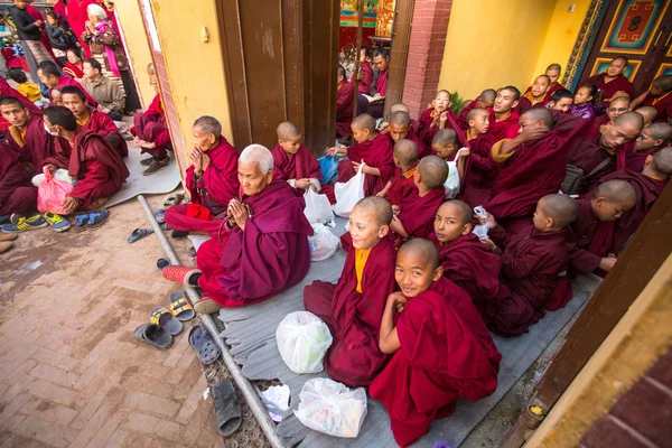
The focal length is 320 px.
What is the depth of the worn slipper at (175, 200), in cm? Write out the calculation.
Edge pixels: (163, 202), (185, 197)
Physical span parallel to the image plane ≈ 34.8 cm
Apparent span = √((185 - 163)² + (202 - 197)²) = 23 px
Distance from the camera = focal length · physical span / apparent span = 320 · 34.8 / 23 = 484.2 cm
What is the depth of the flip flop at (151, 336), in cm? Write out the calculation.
Edge pixels: (136, 328), (173, 342)
Physical span parallel to the image plane ≈ 35.1 cm
Apparent span = √((173 - 136)² + (342 - 328)²) = 40 px
Distance from the camera = focal length · physical span / apparent span = 320 · 35.1 / 40 = 280.8 cm
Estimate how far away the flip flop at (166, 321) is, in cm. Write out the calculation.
Edge pixels: (151, 311), (183, 330)
Physical span parallel to the image plane ≈ 34.8 cm
Apparent span = √((183 - 151)² + (330 - 311)²) = 37 px
Distance from the camera = focal length · physical span / apparent span = 320 · 34.8 / 37 = 301.0 cm
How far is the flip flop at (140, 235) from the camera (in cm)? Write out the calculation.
Edge pixels: (126, 241), (152, 229)
Physical span parallel to the image plane ≈ 37.3 cm
Apparent span = √((152 - 126)² + (241 - 229)²) = 29 px
Distance from the camera = focal length · physical span / apparent span = 320 · 37.3 / 29 = 411.6 cm
